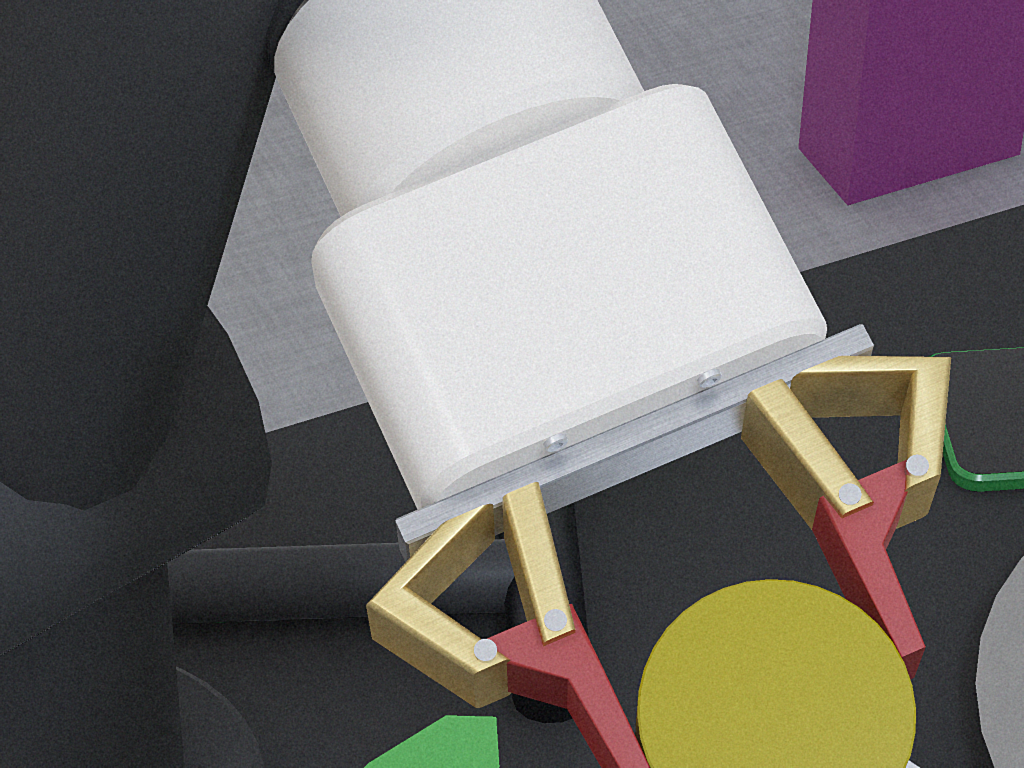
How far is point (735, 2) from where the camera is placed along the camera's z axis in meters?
2.556

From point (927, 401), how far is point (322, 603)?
1.454 ft

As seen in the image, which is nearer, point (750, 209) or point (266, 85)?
point (750, 209)

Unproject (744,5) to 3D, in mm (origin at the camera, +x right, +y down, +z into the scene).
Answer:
(189, -308, 2553)

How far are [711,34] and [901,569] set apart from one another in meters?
1.482

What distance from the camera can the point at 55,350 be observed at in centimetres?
75.7

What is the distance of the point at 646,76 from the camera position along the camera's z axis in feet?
8.134

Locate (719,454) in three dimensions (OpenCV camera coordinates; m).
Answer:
(0.074, 0.025, 1.123)

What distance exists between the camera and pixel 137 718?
0.906m

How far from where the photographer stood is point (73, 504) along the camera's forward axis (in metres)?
0.824

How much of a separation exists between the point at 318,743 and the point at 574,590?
0.325 ft

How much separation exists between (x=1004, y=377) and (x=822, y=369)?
0.522 m

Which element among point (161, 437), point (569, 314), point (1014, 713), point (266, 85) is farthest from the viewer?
point (1014, 713)

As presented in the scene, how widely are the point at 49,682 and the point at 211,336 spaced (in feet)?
0.368

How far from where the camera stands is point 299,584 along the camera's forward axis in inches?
41.03

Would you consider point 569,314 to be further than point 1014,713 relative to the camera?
No

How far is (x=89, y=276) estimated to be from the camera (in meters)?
0.729

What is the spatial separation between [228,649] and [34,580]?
0.754 feet

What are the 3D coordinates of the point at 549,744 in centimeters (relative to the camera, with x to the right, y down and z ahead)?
(1.2, 11.7, 102.0)

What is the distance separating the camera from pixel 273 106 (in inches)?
96.20

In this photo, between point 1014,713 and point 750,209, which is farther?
point 1014,713

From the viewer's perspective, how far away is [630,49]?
250.6cm

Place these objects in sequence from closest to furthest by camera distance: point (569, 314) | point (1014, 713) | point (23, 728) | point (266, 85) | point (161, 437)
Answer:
point (569, 314) < point (266, 85) < point (161, 437) < point (23, 728) < point (1014, 713)
